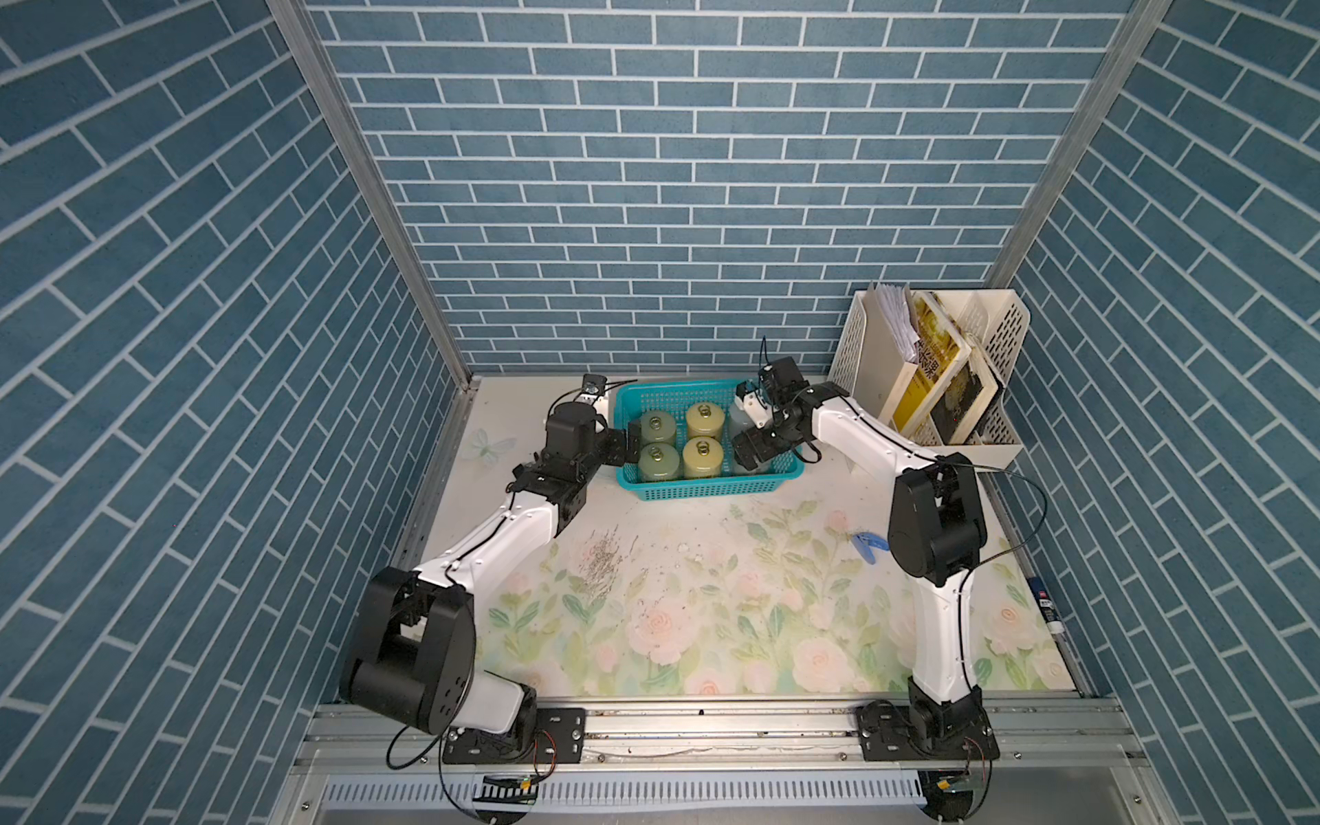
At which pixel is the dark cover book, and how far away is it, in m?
(972, 386), 0.954 m
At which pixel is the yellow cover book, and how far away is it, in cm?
(942, 346), 94.6 cm
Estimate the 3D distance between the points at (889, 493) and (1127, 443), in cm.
48.0
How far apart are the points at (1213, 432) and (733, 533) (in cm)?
70.0
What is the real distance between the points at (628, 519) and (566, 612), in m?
0.203
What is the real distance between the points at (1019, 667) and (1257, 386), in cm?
51.4
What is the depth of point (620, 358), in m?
1.248
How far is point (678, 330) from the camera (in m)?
1.173
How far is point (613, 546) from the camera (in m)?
0.953
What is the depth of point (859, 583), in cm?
90.9
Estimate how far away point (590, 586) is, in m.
0.903
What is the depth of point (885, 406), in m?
0.905
